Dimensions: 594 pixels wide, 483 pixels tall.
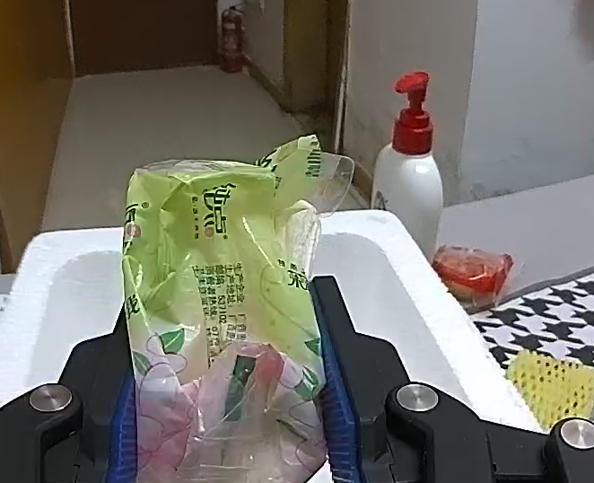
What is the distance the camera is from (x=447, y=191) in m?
1.623

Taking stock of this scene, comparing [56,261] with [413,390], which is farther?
[56,261]

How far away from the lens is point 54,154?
240.6 centimetres

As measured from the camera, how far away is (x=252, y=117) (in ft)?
9.557

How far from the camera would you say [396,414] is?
0.272 ft

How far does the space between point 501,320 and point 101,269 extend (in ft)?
1.097

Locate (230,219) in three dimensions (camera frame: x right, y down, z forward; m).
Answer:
(-0.013, -0.004, 0.109)

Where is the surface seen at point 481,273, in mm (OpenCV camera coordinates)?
(158, 31, 457)

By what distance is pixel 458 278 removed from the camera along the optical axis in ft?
1.506

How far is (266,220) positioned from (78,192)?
7.318 feet

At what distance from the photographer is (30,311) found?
0.194 m

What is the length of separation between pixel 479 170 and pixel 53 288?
4.963 ft

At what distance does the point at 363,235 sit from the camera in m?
0.250

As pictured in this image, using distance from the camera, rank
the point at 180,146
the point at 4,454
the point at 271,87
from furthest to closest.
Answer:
1. the point at 271,87
2. the point at 180,146
3. the point at 4,454

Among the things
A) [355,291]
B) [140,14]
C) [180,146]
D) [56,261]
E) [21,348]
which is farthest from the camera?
[140,14]

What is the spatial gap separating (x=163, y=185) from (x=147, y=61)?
3858 mm

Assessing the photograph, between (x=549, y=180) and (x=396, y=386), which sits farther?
(x=549, y=180)

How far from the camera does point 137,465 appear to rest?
0.089 m

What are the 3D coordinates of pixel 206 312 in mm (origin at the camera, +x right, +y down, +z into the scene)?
(-16, 13, 100)

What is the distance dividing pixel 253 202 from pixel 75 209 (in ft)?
6.882

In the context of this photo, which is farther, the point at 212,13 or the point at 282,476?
the point at 212,13

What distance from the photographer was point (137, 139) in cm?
262.9

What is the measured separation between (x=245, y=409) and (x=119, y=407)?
2.2cm
